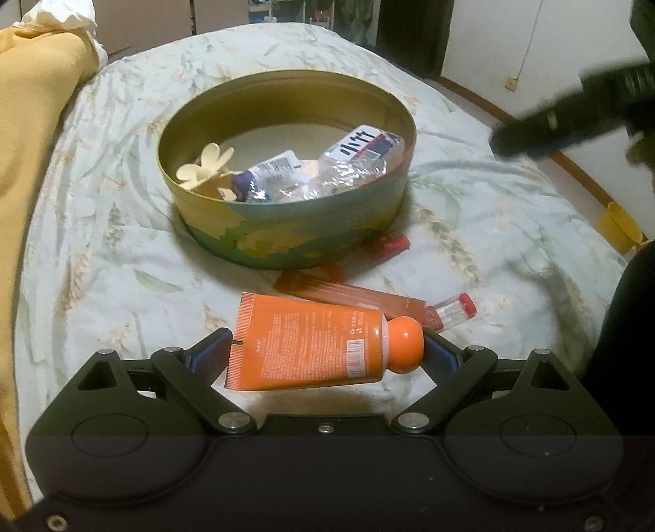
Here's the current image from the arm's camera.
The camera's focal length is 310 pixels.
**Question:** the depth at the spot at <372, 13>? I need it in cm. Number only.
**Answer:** 239.5

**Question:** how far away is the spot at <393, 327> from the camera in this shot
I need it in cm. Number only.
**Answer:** 12.7

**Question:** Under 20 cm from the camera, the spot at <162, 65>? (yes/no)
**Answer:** no

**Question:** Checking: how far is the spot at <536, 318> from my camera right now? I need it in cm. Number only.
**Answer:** 24.5

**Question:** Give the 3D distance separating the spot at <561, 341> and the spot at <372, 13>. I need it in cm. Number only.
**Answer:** 340.6

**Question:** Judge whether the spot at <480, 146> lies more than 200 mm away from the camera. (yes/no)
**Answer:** yes

